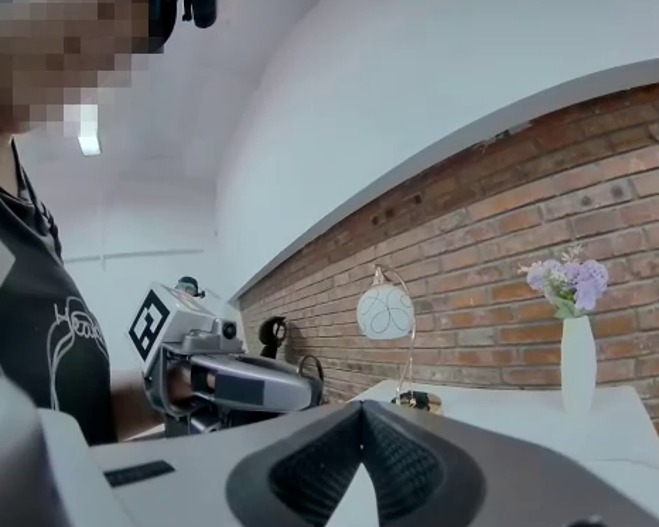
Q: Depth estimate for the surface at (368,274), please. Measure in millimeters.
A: 849
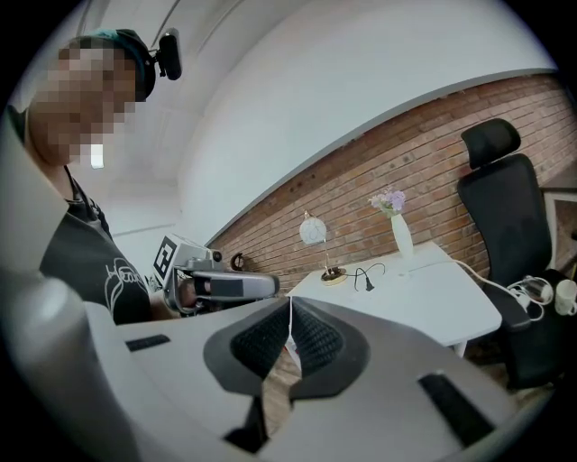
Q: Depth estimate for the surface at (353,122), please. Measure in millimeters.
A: 539
